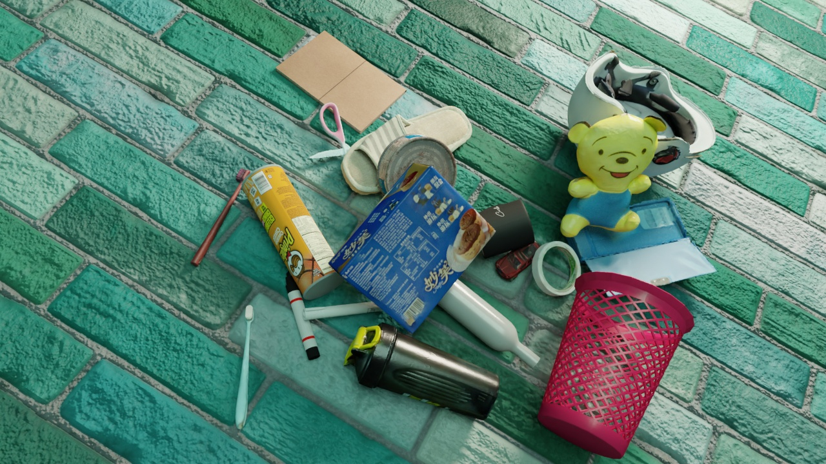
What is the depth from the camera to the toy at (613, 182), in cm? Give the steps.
Opposite edges: (615, 114), (615, 232)
Real size across the line of sight ≈ 19.7 cm
Size in pixels = 232 - 114 = 118 px
Focal length ≈ 590 px
Distance from the camera = focal length × real size / size in pixels = 590 × 19.7 / 118 = 98.5 cm
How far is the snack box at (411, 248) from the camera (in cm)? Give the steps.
Opposite edges: (459, 193), (370, 300)
Real size across the line of sight ≈ 20.9 cm
Size in pixels = √((459 - 370)² + (300 - 193)²) = 139 px
Distance from the camera = focal length × real size / size in pixels = 590 × 20.9 / 139 = 88.7 cm
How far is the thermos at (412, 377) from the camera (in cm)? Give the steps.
Opposite edges: (350, 344), (490, 411)
Real size across the line of sight ≈ 22.8 cm
Size in pixels = √((490 - 350)² + (411 - 344)²) = 155 px
Distance from the camera = focal length × real size / size in pixels = 590 × 22.8 / 155 = 86.8 cm
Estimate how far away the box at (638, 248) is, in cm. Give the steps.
Opposite edges: (580, 260), (678, 212)
Real size across the line of sight ≈ 19.6 cm
Size in pixels = √((678 - 580)² + (260 - 212)²) = 109 px
Distance from the camera = focal length × real size / size in pixels = 590 × 19.6 / 109 = 106.1 cm
